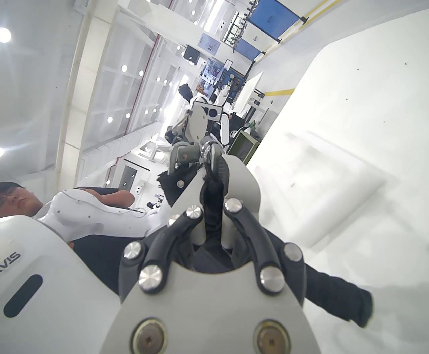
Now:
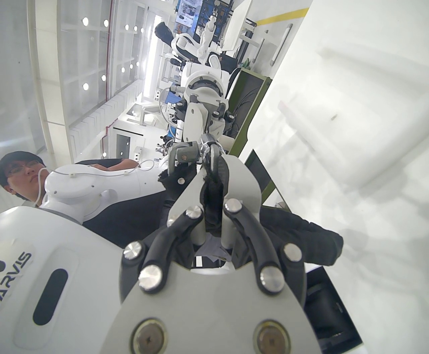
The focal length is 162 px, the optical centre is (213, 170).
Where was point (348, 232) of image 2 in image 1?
hidden
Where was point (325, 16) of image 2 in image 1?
[299, 105]
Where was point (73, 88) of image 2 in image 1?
[98, 119]
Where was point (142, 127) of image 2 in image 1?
[150, 163]
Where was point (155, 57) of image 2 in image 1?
[177, 107]
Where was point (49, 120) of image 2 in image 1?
[66, 142]
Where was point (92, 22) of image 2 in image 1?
[129, 70]
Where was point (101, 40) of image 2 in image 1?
[134, 85]
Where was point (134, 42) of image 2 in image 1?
[161, 92]
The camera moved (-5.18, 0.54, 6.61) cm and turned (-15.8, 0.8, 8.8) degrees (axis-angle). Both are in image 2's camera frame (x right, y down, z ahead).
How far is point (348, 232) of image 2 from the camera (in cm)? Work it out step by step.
Same point in image 1: hidden, so can't triangulate
Estimated depth: about 23.8 cm
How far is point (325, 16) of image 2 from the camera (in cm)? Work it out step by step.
Same point in image 1: (299, 105)
Lens distortion: too large to triangulate
Estimated depth: about 35.1 cm
